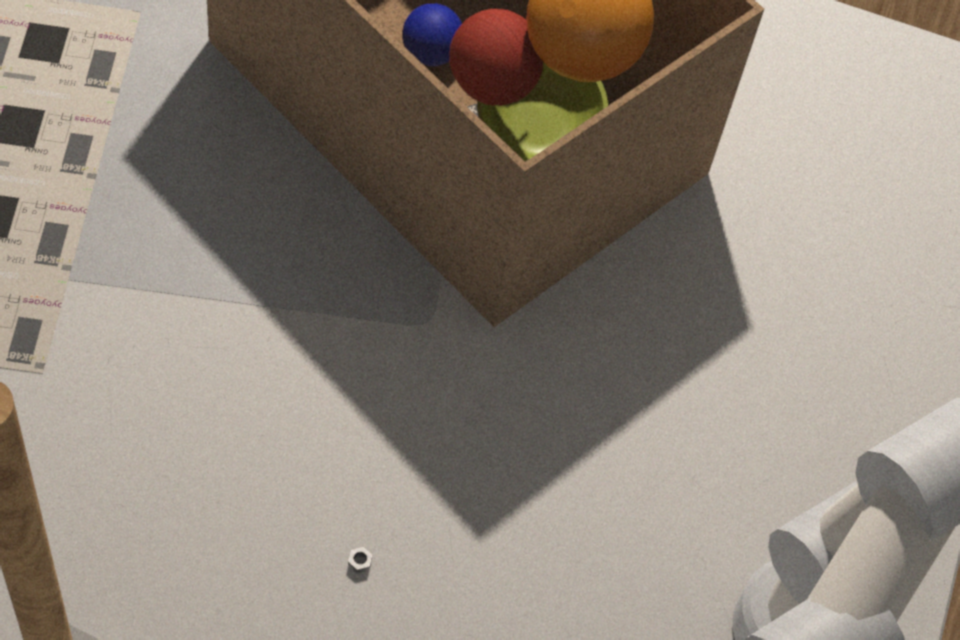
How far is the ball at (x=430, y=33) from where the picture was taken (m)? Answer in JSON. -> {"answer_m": 1.25}
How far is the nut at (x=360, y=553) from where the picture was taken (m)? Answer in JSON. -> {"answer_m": 1.09}
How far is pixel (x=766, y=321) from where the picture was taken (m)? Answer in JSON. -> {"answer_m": 1.20}
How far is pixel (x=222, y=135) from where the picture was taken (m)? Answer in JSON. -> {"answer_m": 1.24}
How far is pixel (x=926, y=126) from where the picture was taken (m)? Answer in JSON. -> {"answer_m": 1.30}
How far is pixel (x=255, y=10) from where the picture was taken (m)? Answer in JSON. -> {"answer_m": 1.20}
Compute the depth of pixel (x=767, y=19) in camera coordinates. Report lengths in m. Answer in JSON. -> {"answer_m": 1.34}
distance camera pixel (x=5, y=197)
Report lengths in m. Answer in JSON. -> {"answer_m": 1.20}
